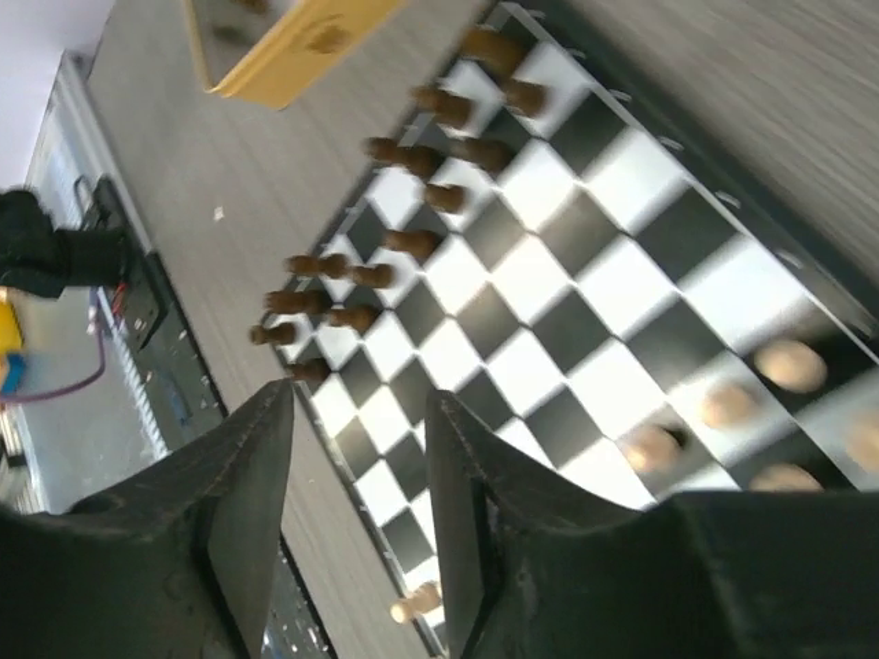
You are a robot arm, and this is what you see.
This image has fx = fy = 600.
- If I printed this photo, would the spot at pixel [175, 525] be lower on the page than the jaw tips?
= yes
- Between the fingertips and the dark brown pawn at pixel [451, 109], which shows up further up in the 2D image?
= the dark brown pawn at pixel [451, 109]
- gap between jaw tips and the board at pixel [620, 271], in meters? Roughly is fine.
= 0.16
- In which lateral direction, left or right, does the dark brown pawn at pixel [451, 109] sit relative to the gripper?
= right
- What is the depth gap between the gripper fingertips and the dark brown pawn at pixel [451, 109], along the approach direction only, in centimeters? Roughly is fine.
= 19
